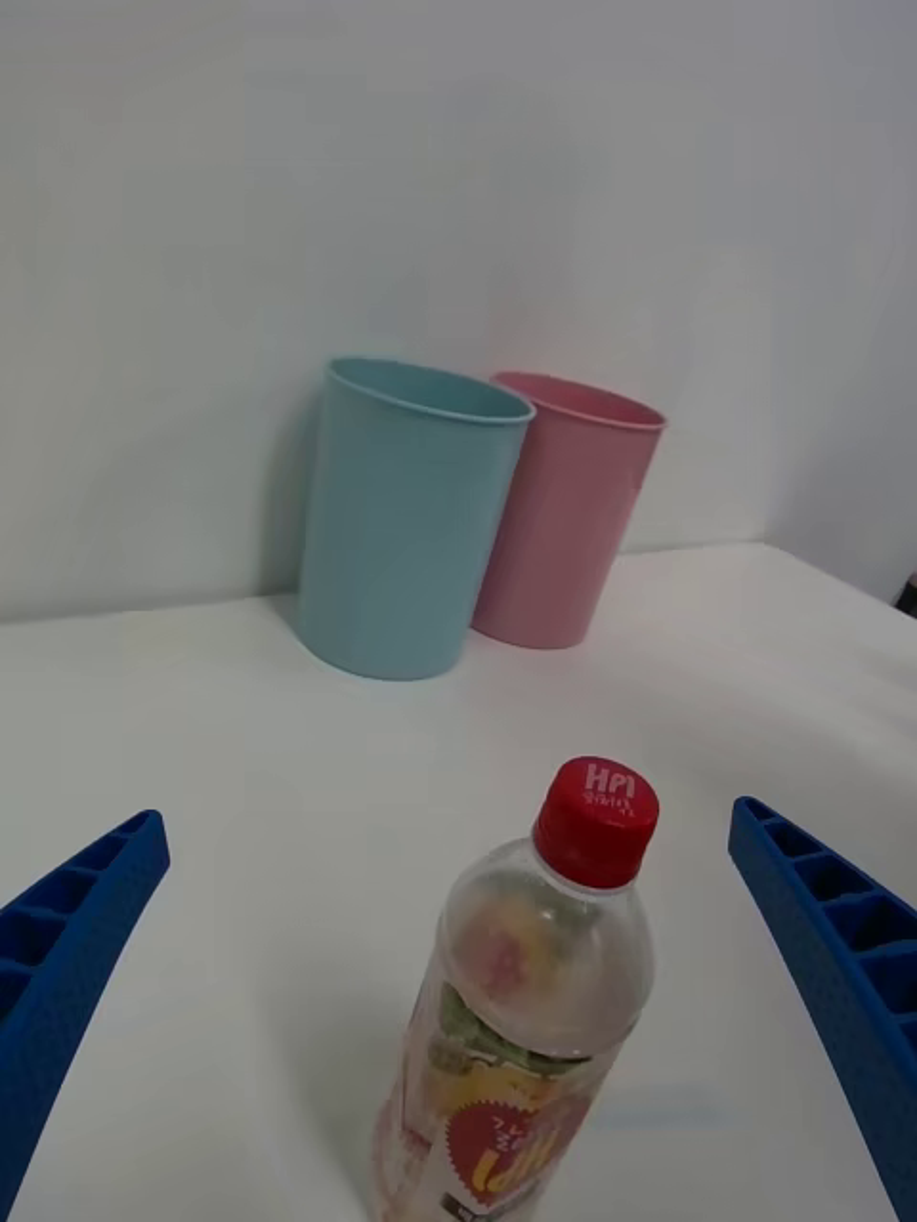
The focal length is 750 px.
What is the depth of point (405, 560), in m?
0.559
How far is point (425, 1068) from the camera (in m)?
0.241
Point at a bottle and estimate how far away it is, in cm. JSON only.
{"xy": [520, 1020], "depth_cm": 20.9}
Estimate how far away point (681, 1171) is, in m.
0.324
